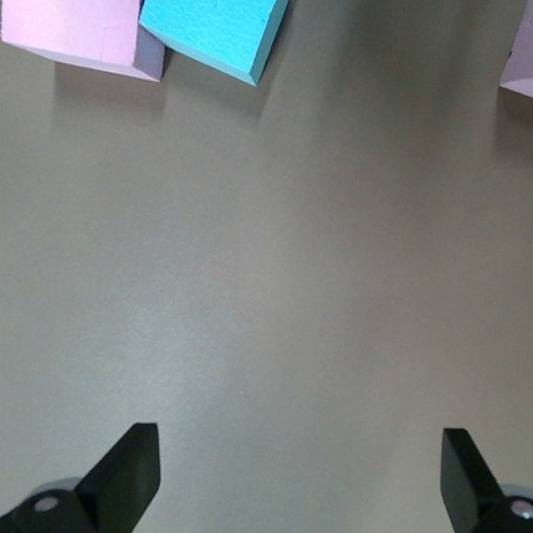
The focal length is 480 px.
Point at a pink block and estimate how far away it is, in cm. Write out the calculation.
Location: (75, 16)
Edges: (3, 24), (138, 24)
Apparent size = 138 − 3 = 135 px
Actual size ≈ 6.4 cm
Distance = focal length × actual size ÷ apparent size = 480 × 6.4 ÷ 135 = 22.8 cm
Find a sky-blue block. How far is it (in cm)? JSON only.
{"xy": [219, 16], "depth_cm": 23.7}
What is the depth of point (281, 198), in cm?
32.3
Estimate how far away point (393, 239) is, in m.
0.34
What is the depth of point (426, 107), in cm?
31.5
